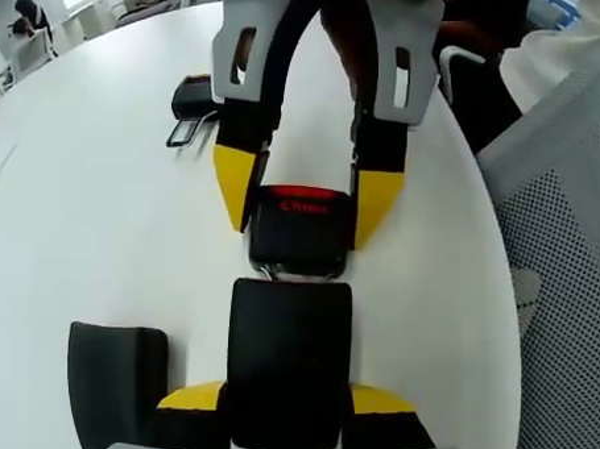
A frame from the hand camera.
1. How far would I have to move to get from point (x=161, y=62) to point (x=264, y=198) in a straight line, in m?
approximately 0.294 m
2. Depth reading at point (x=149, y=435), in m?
approximately 0.054 m
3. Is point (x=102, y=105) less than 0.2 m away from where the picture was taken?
no
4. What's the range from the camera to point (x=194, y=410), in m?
approximately 0.071 m
